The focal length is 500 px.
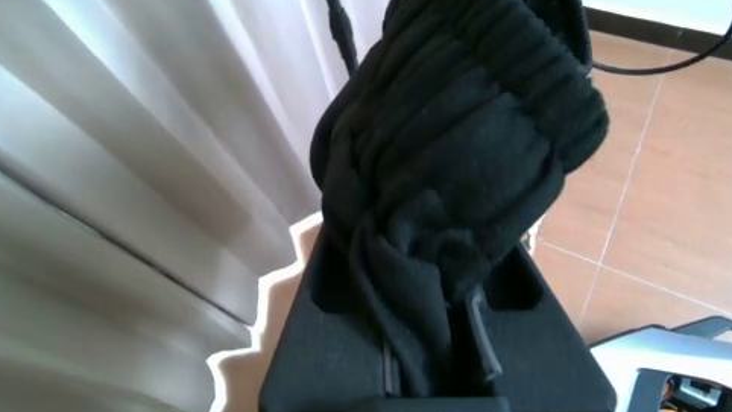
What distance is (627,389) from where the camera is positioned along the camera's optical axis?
0.945 metres

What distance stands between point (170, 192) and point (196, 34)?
0.293 meters

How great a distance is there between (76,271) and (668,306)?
1.305 meters

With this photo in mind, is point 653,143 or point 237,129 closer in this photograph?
point 237,129

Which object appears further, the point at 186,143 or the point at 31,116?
the point at 186,143

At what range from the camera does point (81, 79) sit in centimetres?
68.1

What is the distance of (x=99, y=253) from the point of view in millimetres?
827

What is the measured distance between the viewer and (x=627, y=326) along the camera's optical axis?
3.987 ft

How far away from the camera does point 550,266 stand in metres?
1.328

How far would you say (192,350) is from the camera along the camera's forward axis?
3.902 ft

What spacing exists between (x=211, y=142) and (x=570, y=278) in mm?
966

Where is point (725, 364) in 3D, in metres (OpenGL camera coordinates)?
(0.704, -0.309, -0.955)

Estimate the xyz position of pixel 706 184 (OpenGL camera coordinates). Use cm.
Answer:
(94.8, 5.9, -133.8)

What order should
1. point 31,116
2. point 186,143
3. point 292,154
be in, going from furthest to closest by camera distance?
point 292,154 > point 186,143 > point 31,116

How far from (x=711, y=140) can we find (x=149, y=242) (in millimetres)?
1506

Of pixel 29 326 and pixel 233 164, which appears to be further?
pixel 233 164

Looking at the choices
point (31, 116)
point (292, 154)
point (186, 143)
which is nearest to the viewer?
point (31, 116)

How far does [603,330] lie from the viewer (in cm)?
122.7

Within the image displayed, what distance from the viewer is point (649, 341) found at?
97.8cm

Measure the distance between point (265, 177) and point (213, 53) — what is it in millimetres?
364

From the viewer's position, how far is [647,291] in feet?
4.088

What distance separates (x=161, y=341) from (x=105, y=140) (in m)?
0.518

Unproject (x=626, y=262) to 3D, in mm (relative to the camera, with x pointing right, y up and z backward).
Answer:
(690, -148, -1291)
